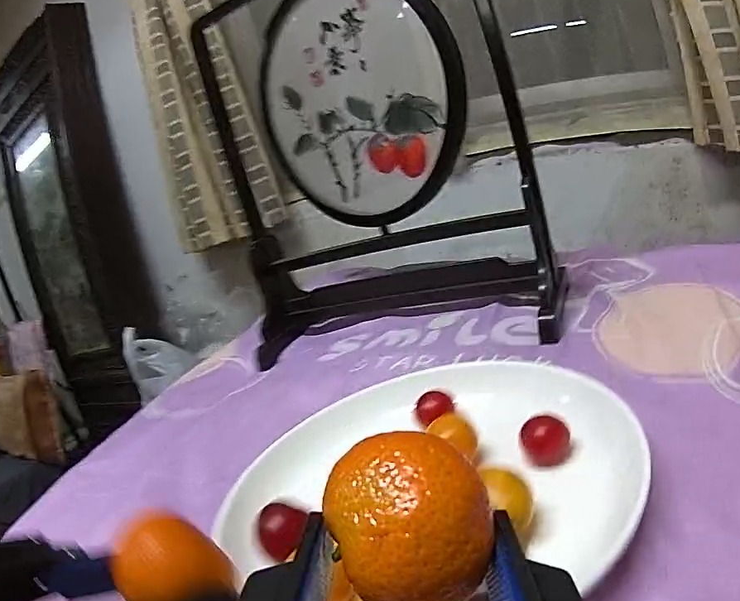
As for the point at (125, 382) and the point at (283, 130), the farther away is the point at (125, 382).
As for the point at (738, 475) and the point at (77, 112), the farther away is the point at (77, 112).
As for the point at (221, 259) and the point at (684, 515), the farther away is the point at (221, 259).
